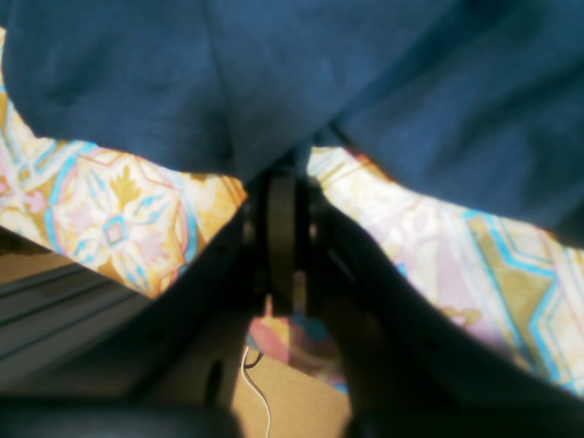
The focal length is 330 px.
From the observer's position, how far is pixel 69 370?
50 mm

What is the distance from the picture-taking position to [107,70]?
0.128m

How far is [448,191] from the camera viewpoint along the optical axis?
0.329 ft

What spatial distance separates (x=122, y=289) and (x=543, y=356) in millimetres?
319

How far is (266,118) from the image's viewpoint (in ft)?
0.361

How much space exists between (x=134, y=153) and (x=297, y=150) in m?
0.070

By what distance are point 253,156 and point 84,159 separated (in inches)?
3.77

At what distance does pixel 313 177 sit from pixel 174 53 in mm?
68

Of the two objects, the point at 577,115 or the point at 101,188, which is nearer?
the point at 577,115

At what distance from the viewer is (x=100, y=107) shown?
0.131m

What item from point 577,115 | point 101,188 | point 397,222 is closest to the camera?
point 577,115

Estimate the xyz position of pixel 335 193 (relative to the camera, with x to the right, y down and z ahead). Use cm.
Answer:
(1.6, -0.9, 12.2)

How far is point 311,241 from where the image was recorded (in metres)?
0.093

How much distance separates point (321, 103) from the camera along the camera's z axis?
0.105m

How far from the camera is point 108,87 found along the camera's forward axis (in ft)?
0.424

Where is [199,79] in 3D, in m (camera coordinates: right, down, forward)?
(-0.033, -0.050, 0.120)

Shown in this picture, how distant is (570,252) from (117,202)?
174mm

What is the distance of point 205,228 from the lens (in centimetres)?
14.0

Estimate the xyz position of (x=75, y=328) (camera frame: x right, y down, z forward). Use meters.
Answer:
(-0.175, 0.089, 0.267)

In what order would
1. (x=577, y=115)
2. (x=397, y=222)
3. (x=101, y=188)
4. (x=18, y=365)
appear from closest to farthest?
1. (x=577, y=115)
2. (x=397, y=222)
3. (x=101, y=188)
4. (x=18, y=365)

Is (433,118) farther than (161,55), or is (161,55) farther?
(161,55)

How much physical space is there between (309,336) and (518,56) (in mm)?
115

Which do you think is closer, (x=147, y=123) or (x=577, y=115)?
(x=577, y=115)
